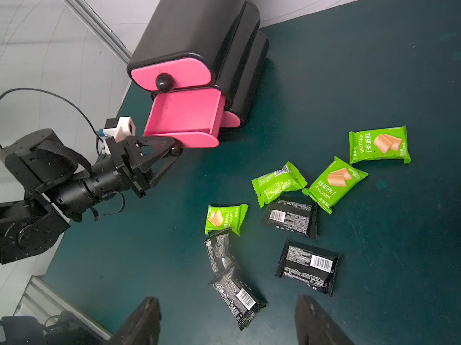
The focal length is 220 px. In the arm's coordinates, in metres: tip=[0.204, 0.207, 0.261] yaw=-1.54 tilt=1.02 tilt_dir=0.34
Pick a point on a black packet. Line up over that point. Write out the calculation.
Black packet: at (307, 263)
Spot straight below the gripper: (306, 311)
Offset right in the image ≈ 0.013 m
Offset up in the image ≈ 0.058 m
Image right, in the arm's axes = (cos(yaw), sin(yaw)) = (cos(-1.54), sin(-1.54)) = (0.031, -1.000)
Image up, in the arm's axes = (-sin(yaw), cos(yaw)) = (1.000, 0.031)
Move = offset right × image right + offset up × image up = 0.013 × (0.031, -1.000) + 0.058 × (1.000, 0.031) = (0.058, -0.011) m
Target = tip + move = (0.204, 0.207) + (0.058, -0.011) = (0.262, 0.196) m
Length of the move = √(0.058² + (-0.011)²) = 0.059 m
Lined up to begin with (within 0.02 m)? 0.059 ≥ 0.02, so no
